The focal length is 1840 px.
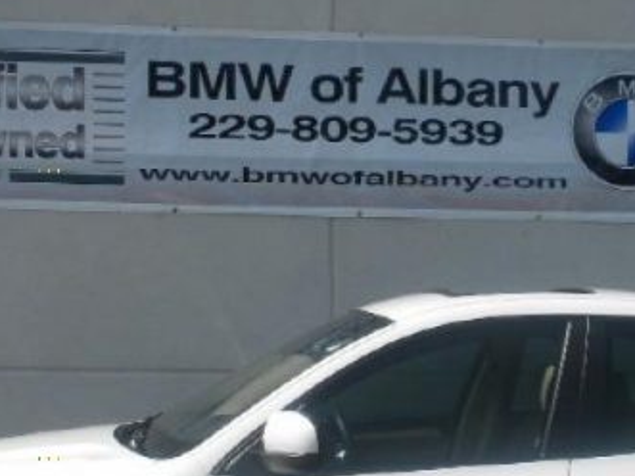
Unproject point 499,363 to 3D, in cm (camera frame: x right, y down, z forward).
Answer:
(57, 39, 572)

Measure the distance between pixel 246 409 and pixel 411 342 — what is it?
55cm

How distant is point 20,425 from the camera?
9.26 metres

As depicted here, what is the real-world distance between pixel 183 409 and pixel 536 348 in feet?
4.34

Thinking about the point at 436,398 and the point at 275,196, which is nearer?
the point at 436,398

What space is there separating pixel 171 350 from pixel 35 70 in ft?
5.11

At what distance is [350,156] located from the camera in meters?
9.46

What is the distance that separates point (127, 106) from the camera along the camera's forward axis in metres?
9.38

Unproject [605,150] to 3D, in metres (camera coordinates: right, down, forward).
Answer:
(1.51, -0.46, 9.60)

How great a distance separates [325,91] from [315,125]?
0.60ft

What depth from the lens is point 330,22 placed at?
374 inches

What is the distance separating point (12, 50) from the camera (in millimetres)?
9372

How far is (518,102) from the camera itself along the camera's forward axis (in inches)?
376

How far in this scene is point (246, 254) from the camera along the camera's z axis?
30.8 feet

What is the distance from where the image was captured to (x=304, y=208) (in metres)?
9.42

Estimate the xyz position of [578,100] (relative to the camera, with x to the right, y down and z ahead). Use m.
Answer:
(1.36, -0.71, 9.58)

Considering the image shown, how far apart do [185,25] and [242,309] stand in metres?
1.46

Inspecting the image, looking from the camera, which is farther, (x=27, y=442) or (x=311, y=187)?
(x=311, y=187)

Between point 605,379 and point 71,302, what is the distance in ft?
13.9

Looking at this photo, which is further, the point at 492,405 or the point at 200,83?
the point at 200,83

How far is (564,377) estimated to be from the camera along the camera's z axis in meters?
5.66
